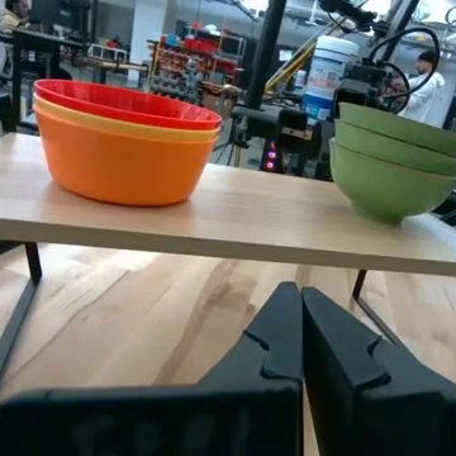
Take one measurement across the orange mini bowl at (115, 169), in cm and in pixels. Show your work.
Actual span ≈ 9.9 cm
Opposite edges: (44, 149), (200, 175)
Span in the image = √((200 - 44)² + (175 - 149)²) = 158 px
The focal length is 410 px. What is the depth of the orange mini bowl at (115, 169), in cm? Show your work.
Distance from the camera = focal length · actual span / span in the image = 410 · 9.9 / 158 = 25.7 cm
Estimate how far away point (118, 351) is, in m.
0.36
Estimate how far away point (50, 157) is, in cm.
26.0
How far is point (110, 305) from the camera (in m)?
0.41
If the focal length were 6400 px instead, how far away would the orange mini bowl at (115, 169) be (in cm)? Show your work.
Distance from the camera = focal length · actual span / span in the image = 6400 · 9.9 / 158 = 401.0 cm
